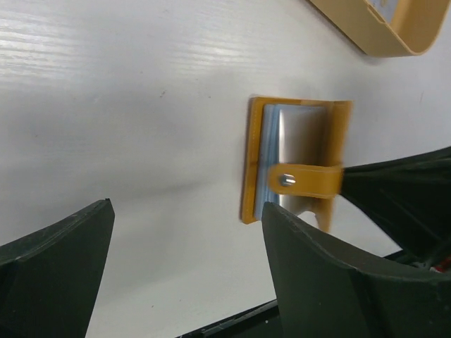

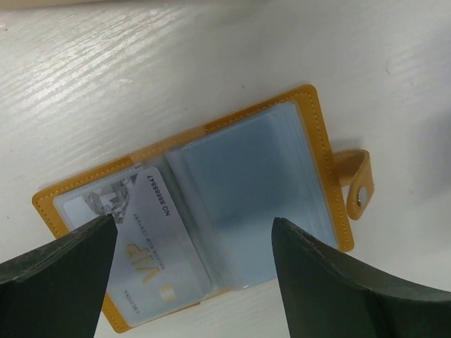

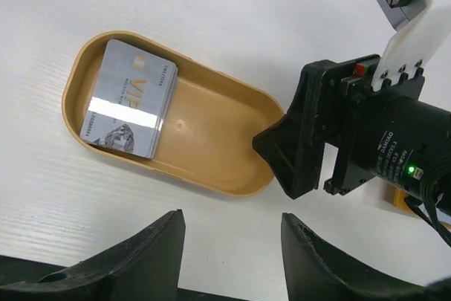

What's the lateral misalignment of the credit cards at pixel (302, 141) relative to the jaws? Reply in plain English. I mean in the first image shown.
For the credit cards at pixel (302, 141): 0.089m right.
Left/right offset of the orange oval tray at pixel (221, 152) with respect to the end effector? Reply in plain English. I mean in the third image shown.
It comes to 0.019m left.
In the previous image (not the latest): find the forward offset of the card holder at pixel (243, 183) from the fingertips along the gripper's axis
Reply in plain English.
0.030m or so.
